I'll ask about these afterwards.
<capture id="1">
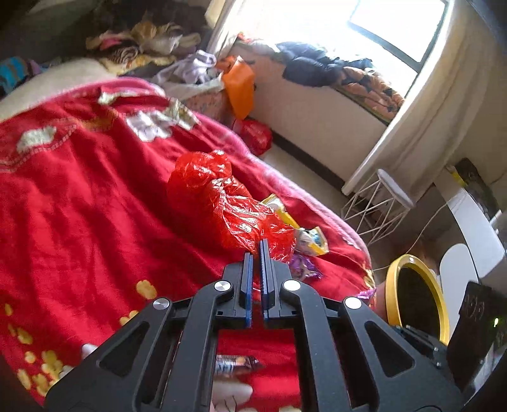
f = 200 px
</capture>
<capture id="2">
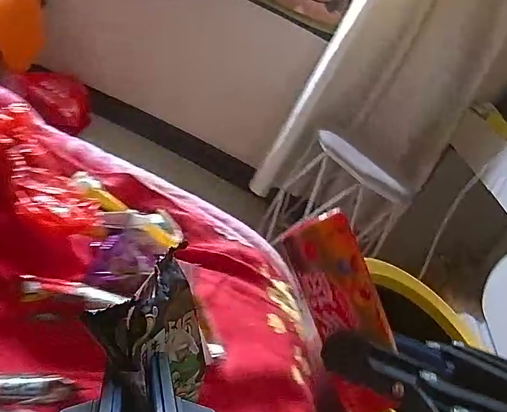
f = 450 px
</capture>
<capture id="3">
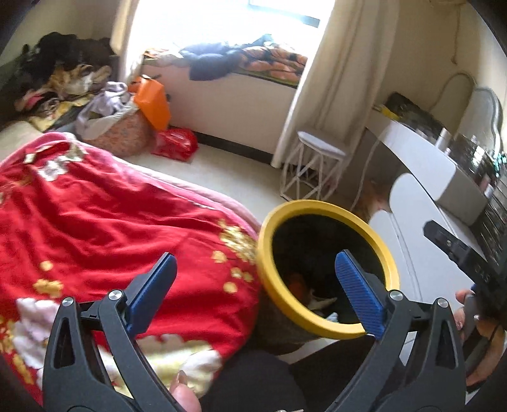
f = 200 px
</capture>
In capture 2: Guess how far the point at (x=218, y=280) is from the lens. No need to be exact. 35 cm.
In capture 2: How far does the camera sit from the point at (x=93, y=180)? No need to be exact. 35 cm.
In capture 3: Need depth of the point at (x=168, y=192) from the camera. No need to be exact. 31 cm.
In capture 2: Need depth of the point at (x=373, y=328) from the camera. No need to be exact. 19 cm.
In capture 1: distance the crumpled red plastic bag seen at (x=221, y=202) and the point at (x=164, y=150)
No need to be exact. 17 cm.
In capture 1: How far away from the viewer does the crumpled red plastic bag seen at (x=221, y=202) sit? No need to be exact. 14 cm.
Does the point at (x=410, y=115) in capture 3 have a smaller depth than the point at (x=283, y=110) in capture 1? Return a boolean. True
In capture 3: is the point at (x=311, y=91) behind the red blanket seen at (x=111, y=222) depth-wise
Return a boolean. True
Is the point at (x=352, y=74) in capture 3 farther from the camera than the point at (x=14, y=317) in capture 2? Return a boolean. True
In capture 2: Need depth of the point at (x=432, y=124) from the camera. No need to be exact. 140 cm.
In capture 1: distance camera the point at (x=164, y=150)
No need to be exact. 26 cm.
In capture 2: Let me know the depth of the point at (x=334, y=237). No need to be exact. 19 cm.
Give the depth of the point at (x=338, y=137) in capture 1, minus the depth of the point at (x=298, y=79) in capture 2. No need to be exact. -22 cm.
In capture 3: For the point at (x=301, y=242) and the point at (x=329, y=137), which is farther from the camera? The point at (x=329, y=137).
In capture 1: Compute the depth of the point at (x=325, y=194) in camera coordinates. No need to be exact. 133 cm.
